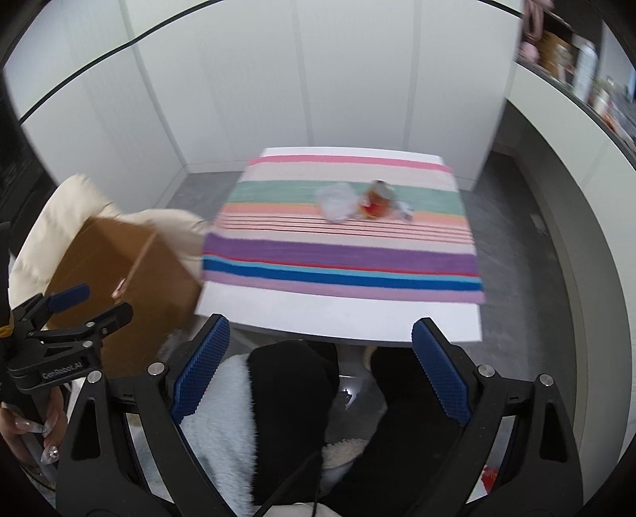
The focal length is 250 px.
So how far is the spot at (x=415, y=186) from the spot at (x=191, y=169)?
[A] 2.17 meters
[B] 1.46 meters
B

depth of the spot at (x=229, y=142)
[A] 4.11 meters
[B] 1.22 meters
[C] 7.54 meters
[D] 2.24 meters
B

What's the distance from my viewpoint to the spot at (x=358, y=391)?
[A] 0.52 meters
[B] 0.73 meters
B

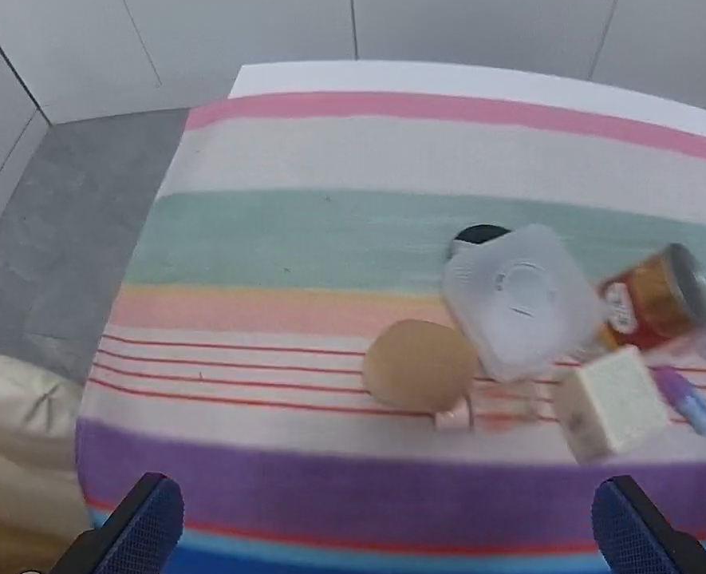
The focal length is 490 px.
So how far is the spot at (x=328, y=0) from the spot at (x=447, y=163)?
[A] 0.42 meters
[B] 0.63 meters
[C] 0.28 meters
B

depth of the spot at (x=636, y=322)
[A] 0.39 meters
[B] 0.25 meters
B

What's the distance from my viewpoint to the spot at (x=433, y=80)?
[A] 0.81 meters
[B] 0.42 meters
B

